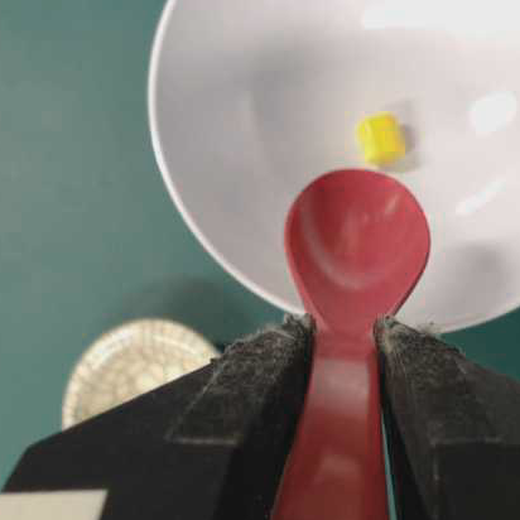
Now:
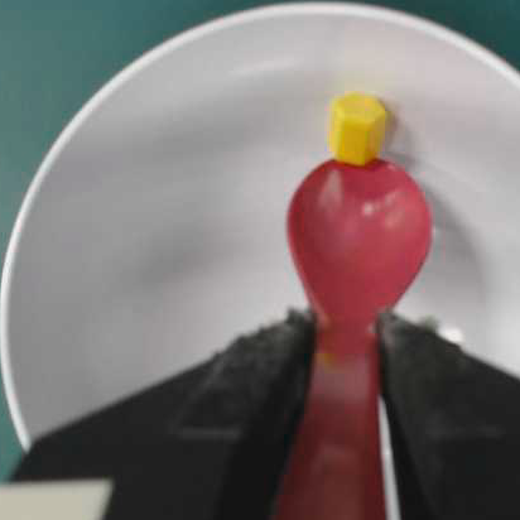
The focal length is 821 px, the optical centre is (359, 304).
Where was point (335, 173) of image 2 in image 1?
moved
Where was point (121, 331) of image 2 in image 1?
[230, 110]
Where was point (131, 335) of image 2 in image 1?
[238, 114]
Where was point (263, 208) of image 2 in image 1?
[342, 20]
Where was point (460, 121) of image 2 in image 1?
out of view
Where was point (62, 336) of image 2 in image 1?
[186, 102]
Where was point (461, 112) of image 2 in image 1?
out of view
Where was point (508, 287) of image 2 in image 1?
out of view
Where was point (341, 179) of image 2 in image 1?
moved
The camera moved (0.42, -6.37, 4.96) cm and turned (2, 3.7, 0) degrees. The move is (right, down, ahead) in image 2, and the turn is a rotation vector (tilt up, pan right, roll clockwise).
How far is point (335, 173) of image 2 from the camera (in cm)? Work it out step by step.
Same point in image 1: it moved, so can't triangulate
Depth ≈ 20.6 cm
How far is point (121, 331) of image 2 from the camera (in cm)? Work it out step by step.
Same point in image 1: (230, 110)
Lens distortion: small
With the camera's turn undone = (230, 110) rotated by (-2, -3.7, 0) degrees = (176, 138)
Shift in y = 138 − 331 = -193 px
Pixels from centre = 138 − 304 = -166 px
Depth = (focal length × move down − pixels from centre × move ahead) ÷ shift = (821 × (-6.37) − (-166) × 4.96) ÷ (-193) = (-5229.77 − (-823.36)) ÷ (-193) = -4406.41 ÷ (-193) = 22.8 cm
